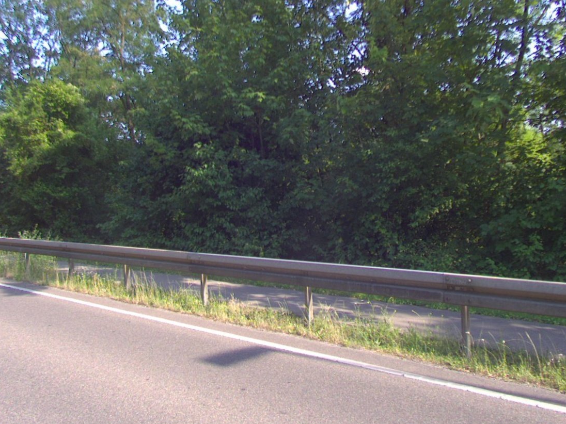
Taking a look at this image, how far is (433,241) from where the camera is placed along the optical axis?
34.5 ft

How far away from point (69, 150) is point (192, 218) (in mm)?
6465

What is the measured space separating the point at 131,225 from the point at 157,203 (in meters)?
2.22

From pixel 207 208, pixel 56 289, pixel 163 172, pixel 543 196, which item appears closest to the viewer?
pixel 543 196

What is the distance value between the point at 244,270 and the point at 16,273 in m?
6.43

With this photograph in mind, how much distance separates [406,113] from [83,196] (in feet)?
42.4

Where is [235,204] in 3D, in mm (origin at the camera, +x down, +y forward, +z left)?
(-183, 11875, 1121)

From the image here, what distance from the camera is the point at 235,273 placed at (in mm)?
7189

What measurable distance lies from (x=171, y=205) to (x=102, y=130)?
212 inches

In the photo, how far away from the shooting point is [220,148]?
1221 centimetres

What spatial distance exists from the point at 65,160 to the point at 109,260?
9.95m

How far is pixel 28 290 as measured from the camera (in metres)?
9.13

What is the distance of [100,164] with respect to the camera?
60.8 ft

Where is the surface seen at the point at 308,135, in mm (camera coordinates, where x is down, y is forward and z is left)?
(-1583, 10937, -526)

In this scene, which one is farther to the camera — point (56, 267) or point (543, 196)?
point (56, 267)

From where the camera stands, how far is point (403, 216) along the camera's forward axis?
397 inches

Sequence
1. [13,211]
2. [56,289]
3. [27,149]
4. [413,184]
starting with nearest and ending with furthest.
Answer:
[56,289]
[413,184]
[27,149]
[13,211]

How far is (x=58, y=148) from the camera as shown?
57.9ft

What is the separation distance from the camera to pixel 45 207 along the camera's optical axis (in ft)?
59.1

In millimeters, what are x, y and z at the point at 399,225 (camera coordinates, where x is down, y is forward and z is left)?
(246, 9653, -2152)

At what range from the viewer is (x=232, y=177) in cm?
1197

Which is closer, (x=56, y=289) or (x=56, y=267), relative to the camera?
(x=56, y=289)

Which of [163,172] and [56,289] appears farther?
[163,172]
